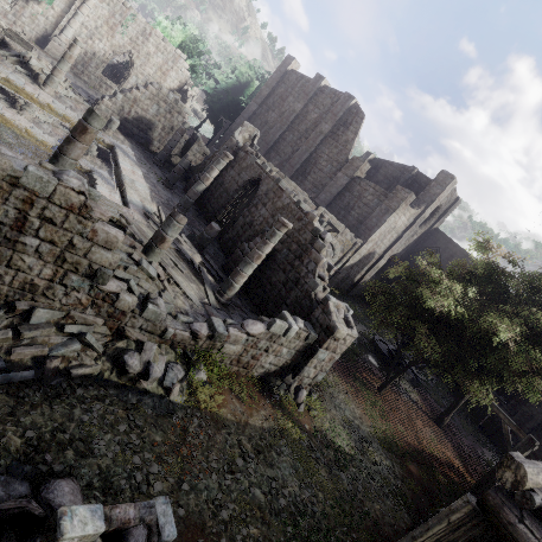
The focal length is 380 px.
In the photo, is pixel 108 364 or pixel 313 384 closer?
pixel 108 364

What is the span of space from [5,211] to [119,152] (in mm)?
13466

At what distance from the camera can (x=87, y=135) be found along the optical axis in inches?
376

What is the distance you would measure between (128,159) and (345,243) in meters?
16.3

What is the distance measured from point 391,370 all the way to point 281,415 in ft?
31.9

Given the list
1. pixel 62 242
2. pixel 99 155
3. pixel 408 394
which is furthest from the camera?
pixel 408 394

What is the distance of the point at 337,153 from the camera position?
107 feet

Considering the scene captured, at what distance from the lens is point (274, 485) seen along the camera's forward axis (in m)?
10.1

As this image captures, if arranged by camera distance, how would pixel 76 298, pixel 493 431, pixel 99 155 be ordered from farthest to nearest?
pixel 493 431, pixel 99 155, pixel 76 298

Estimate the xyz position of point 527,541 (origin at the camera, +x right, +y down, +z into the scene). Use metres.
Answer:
(3.39, 3.53, 5.15)

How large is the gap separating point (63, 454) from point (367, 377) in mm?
16388

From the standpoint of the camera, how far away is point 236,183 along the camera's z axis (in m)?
21.8

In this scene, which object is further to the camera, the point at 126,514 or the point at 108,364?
the point at 108,364

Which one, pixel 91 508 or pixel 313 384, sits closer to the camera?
pixel 91 508

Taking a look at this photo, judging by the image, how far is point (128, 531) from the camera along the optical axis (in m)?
4.66

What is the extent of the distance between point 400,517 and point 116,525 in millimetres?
11357

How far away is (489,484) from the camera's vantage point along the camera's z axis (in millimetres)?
11592

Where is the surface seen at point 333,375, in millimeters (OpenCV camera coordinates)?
(2941, 4705, 17781)

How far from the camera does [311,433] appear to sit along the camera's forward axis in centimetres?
1312

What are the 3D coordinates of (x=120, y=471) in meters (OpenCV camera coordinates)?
(-2.85, 3.79, 7.80)

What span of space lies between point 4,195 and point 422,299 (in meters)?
17.1

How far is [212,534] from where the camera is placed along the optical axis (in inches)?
317

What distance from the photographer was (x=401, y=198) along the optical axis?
92.8 ft
